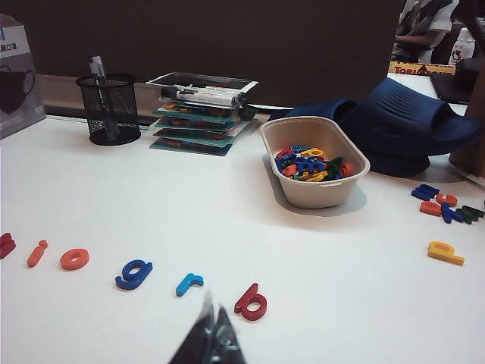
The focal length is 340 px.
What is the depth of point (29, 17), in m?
0.744
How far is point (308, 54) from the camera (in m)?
0.646
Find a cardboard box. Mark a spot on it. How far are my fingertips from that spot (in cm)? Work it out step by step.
Where the fingertips would meet: pixel (214, 315), depth ≈ 9.6 cm
Cardboard box: pixel (20, 100), depth ≈ 61.7 cm
Ahead = object depth - fingertip depth = 61.7 - 9.6 = 52.1 cm
Right of the fingertips ≈ -39.4 cm
Down from the fingertips ≈ -18.1 cm
Straight-line distance = sqrt(ahead^2 + right^2 + down^2) = sqrt(52.1^2 + (-39.4)^2 + (-18.1)^2) = 67.8 cm
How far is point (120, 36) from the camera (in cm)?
71.5
